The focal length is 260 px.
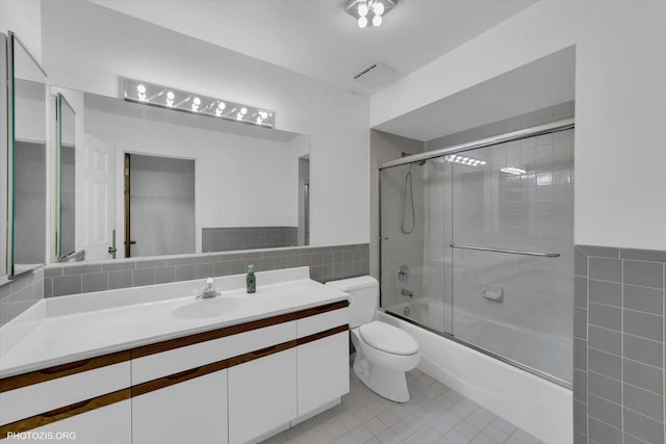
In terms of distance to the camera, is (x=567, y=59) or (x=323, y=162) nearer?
(x=567, y=59)

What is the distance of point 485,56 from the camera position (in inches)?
66.7

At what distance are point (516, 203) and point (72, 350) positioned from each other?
3130 millimetres

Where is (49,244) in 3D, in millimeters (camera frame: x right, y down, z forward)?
(-1438, 116, 1340)

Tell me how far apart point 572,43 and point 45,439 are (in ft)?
9.43

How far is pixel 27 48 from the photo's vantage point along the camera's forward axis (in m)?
1.23

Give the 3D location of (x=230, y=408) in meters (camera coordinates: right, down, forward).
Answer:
(-0.52, 0.95, 1.34)

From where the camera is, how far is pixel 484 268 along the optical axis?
262cm

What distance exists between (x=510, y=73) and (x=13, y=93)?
8.17 feet

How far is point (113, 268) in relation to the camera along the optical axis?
1515 mm

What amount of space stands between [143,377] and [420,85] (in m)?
2.51

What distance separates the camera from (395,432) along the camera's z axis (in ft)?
5.31

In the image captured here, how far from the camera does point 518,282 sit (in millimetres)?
2422

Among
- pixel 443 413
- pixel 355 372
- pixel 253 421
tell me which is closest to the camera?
pixel 253 421

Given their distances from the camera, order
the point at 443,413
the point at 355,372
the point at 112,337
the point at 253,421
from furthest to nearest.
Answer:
the point at 355,372
the point at 443,413
the point at 253,421
the point at 112,337

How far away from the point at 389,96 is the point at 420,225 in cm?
142

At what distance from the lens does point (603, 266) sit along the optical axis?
1.27 m

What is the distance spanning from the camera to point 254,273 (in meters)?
1.86

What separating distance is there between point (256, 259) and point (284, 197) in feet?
1.75

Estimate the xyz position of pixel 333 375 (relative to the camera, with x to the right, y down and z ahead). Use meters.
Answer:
(0.00, 1.00, 1.71)

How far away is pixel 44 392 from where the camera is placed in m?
0.96

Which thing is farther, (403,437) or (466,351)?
(466,351)
